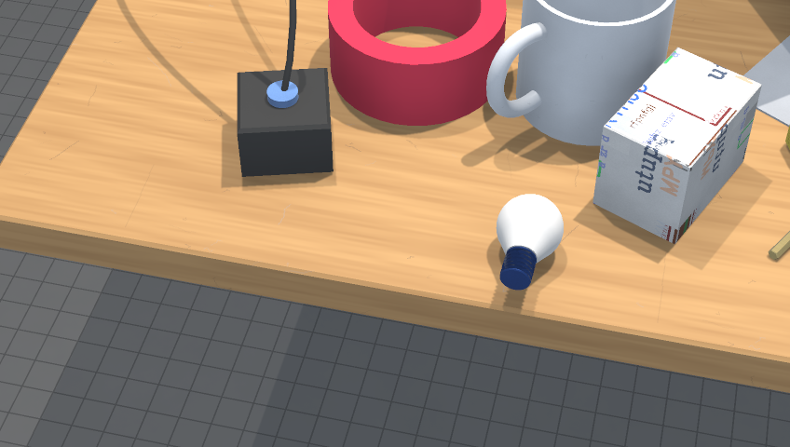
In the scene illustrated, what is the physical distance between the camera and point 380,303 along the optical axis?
0.795m

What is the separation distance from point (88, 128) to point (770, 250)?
397mm

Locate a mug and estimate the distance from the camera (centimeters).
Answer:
(579,62), 81.1 centimeters

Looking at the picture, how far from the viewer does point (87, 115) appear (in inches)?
34.45

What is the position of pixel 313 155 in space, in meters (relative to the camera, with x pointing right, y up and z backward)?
(-0.046, 0.039, -0.829)

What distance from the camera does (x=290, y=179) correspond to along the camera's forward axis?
839mm

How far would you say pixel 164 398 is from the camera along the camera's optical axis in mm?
1750

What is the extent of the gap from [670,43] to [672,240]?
169 millimetres

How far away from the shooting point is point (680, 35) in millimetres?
922

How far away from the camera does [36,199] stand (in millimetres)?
829

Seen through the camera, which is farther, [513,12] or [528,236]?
[513,12]

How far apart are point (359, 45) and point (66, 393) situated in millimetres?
1030

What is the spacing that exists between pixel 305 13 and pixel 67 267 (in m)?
1.036

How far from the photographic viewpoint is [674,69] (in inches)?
31.87

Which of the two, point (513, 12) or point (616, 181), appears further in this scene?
point (513, 12)

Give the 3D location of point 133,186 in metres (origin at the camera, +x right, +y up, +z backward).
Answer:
(-0.148, 0.021, -0.835)

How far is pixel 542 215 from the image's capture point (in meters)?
0.772

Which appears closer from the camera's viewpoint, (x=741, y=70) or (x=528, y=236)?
(x=528, y=236)
